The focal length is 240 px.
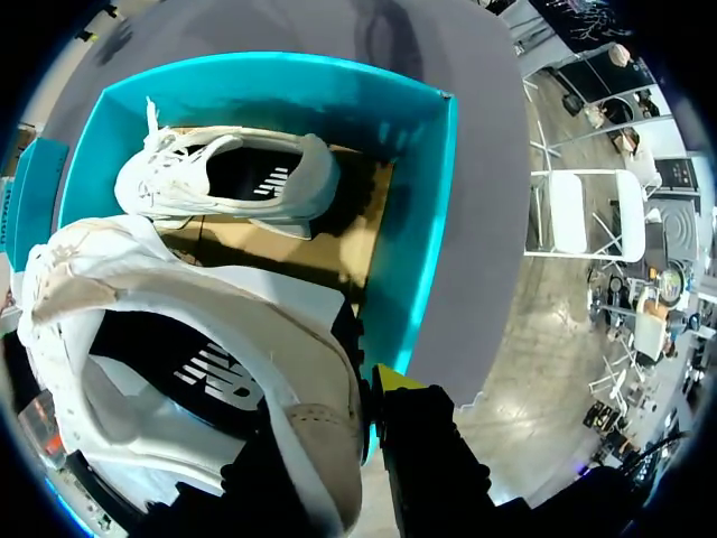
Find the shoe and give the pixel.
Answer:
(192, 360)

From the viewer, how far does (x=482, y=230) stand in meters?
0.293

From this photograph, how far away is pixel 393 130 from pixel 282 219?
0.130 metres

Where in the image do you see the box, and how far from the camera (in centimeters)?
(420, 223), 15.1 centimeters

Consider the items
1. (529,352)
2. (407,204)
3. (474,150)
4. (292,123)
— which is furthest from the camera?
(529,352)

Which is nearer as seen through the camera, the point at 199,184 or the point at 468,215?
the point at 199,184

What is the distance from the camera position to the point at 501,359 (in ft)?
4.151

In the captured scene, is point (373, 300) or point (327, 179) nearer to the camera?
point (327, 179)

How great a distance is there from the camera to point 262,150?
0.650 ft

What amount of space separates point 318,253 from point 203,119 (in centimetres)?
23.0

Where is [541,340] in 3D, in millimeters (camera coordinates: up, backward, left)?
(-487, -1315, -1377)

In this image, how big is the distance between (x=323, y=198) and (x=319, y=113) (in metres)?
0.097

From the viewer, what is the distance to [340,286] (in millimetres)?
266

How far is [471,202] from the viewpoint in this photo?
286 mm

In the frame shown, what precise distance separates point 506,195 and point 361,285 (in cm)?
26.1

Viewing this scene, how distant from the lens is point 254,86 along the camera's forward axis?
5.61 inches

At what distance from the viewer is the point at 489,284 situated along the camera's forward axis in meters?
0.304

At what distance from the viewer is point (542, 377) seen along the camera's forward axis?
4.535 feet

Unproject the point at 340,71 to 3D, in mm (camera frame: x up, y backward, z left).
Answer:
(142, -120, 12)
